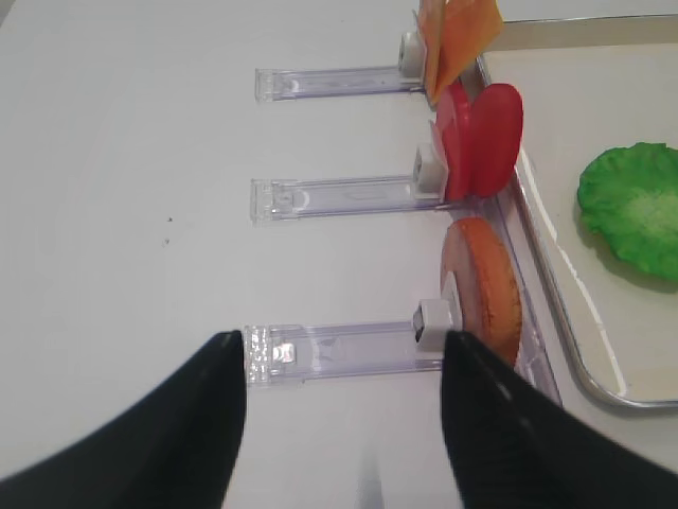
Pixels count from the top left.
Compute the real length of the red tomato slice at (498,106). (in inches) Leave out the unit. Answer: 3
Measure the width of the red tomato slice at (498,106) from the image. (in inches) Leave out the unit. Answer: 1
